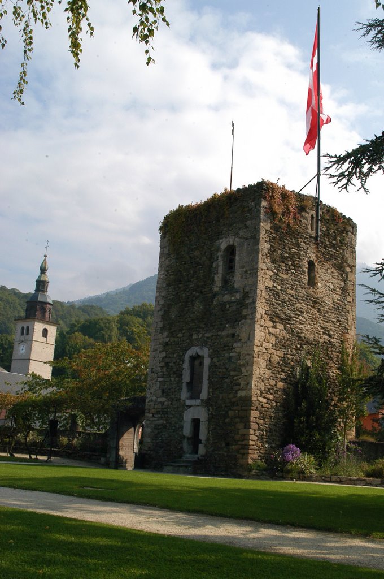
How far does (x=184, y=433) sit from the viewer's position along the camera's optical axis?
1962 centimetres

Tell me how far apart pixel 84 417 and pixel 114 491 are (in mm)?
21174

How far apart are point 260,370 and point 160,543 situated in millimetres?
12845

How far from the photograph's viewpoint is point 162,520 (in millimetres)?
7445

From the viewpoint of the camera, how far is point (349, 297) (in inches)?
860

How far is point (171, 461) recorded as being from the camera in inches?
773

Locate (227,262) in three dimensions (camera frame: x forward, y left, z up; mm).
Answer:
(20234, -1186, 887)

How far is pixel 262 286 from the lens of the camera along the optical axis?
18953mm

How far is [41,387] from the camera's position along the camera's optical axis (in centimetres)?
3256

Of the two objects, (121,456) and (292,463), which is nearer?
(292,463)

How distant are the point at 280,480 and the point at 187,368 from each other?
523 cm

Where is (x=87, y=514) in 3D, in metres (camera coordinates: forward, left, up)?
(7.33, 1.25, -2.69)

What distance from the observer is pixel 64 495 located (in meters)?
9.41

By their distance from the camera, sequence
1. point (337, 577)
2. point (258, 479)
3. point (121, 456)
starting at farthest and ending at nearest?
point (121, 456) → point (258, 479) → point (337, 577)

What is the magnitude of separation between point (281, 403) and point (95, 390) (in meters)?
13.3

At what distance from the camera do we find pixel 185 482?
13203 millimetres

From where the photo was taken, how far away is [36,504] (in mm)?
7949

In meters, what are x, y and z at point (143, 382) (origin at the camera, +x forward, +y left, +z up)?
(31.20, 2.49, -4.74)

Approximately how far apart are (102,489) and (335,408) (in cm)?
1202

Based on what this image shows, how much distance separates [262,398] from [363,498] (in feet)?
23.0

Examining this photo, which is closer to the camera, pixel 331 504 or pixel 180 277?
pixel 331 504

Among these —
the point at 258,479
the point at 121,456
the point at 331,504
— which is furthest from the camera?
the point at 121,456
